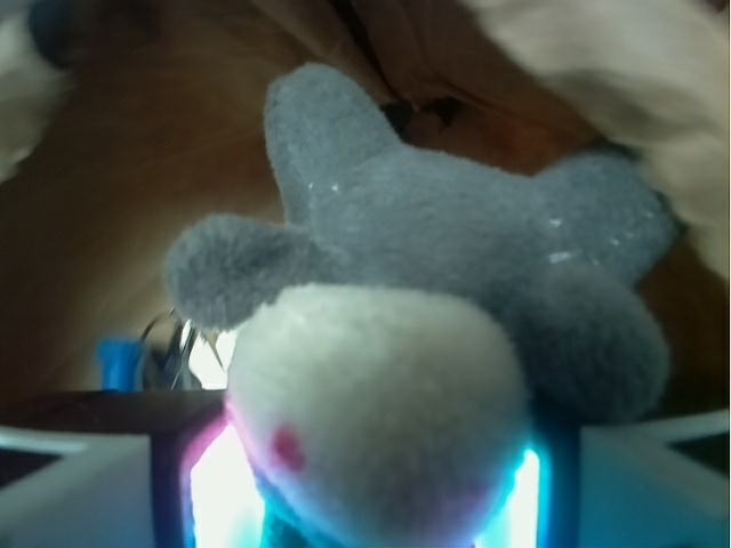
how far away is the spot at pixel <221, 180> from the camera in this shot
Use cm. Looking through the camera, the spot at pixel <221, 180> is about 13.9 cm away.
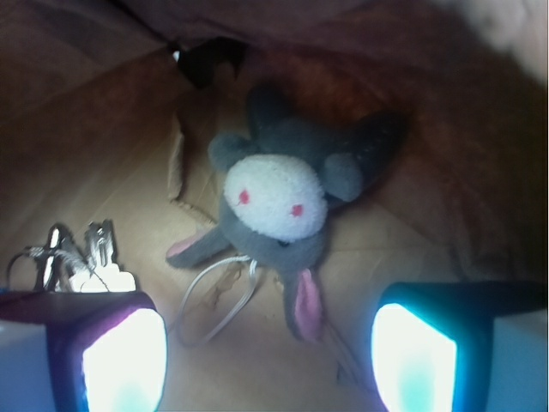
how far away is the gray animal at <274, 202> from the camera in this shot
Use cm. Looking through the camera, the gray animal at <274, 202> is about 7.9 cm away.
